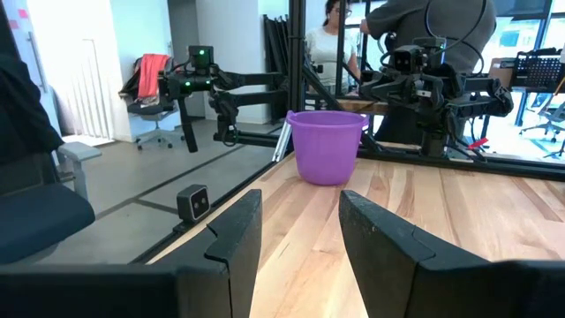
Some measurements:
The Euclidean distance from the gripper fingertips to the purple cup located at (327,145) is 441mm.
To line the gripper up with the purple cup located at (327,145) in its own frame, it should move 74mm right and 111mm down.
